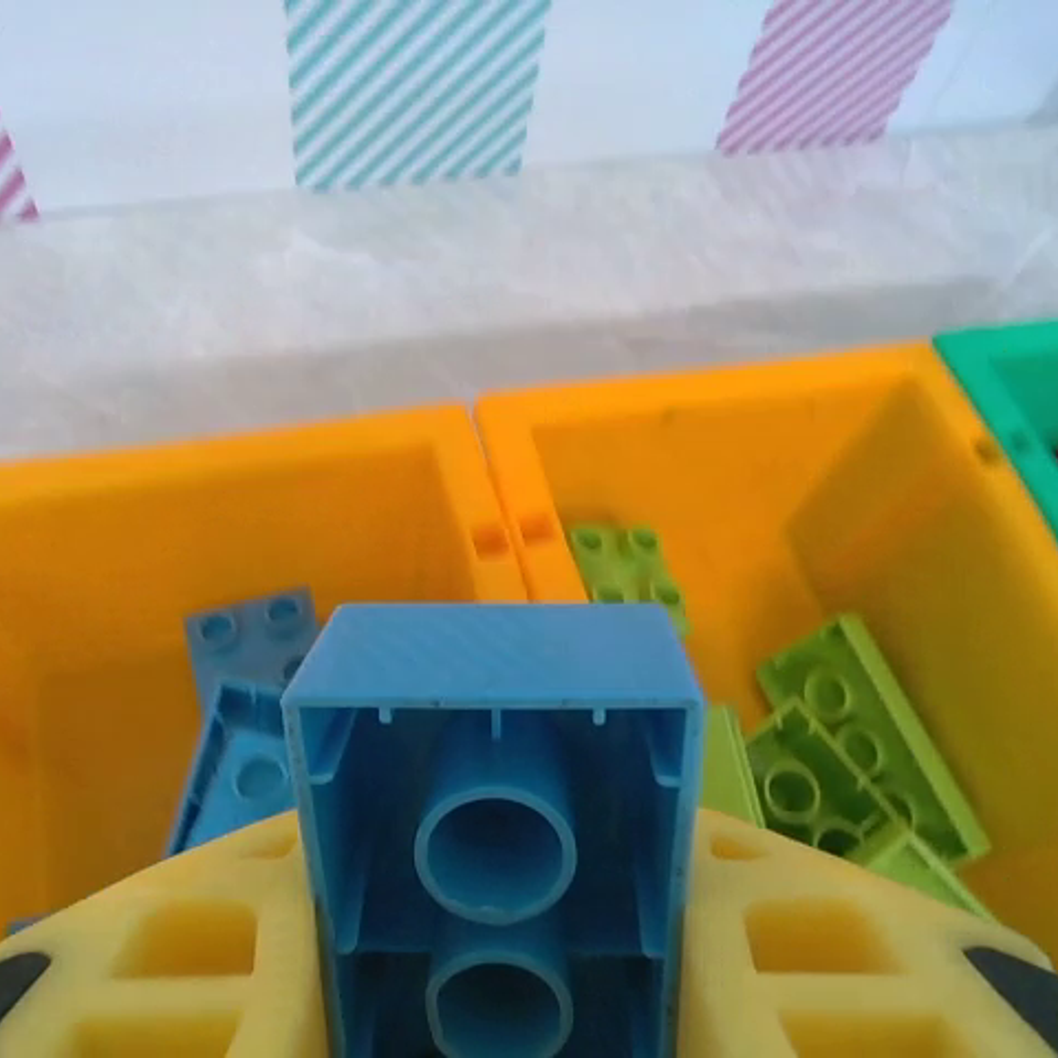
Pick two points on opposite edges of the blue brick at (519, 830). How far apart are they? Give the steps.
Physical size ≈ 2.8 cm
Edges: (303, 830), (691, 830)
Apparent size = 691 - 303 = 388 px
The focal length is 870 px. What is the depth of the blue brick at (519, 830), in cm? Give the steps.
Depth = focal length · physical size / apparent size = 870 · 2.8 / 388 = 6.3 cm
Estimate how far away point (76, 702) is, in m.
0.214
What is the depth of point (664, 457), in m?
0.209
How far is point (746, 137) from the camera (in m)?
0.363
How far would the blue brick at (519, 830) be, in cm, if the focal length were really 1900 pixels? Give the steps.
Depth = focal length · physical size / apparent size = 1900 · 2.8 / 388 = 13.7 cm
